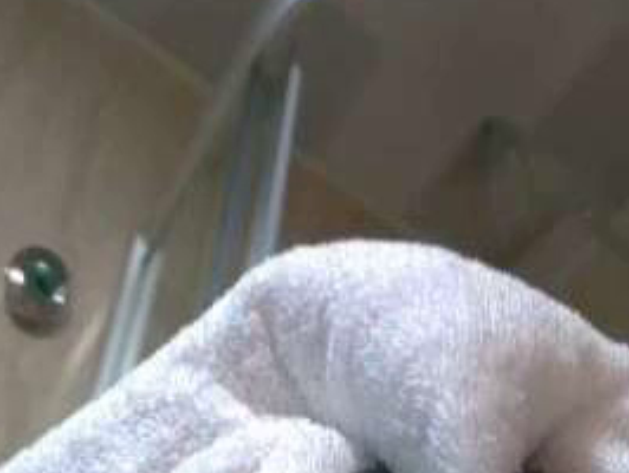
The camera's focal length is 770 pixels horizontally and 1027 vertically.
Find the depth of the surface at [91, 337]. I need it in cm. Somewhere near 121.4 cm.
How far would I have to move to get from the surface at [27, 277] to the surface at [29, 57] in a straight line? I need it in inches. Straight line: 13.9 in.
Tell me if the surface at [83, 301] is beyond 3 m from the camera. No.
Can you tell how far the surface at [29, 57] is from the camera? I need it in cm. 139.0 cm from the camera.
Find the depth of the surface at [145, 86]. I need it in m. Depth: 1.503 m.
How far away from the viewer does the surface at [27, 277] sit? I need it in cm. 118.4 cm, roughly.
